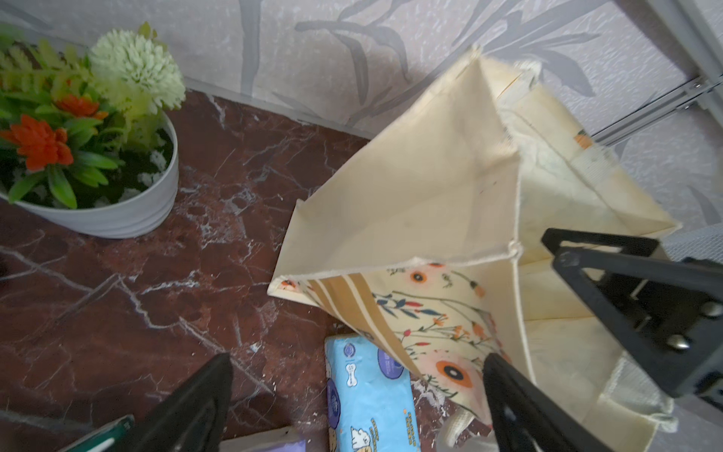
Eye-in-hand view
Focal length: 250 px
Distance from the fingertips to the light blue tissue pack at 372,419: 255 mm.
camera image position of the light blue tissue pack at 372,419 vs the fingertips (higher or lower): Lower.
